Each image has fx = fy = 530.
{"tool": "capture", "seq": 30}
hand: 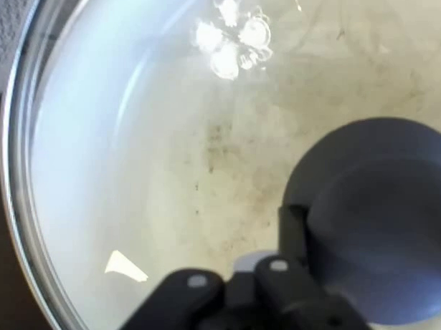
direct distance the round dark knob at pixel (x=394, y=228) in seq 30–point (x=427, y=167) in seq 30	2.0 centimeters.
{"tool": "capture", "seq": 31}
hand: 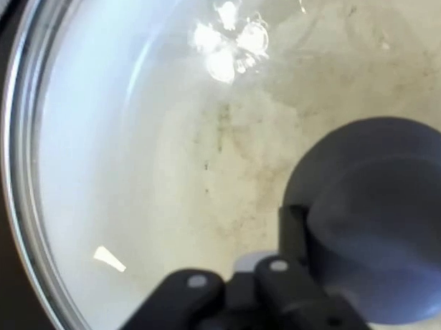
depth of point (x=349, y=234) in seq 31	14.6 centimeters.
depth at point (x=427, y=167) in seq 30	14.4 centimeters.
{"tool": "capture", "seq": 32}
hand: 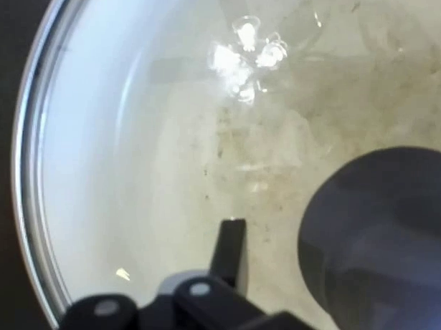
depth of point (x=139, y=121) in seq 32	25.3 centimeters.
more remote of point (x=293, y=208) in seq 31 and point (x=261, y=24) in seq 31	Point (x=261, y=24) in seq 31.
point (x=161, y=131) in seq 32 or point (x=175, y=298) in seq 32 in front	Point (x=175, y=298) in seq 32.
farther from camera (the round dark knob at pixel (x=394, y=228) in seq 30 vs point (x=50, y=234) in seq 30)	Point (x=50, y=234) in seq 30.
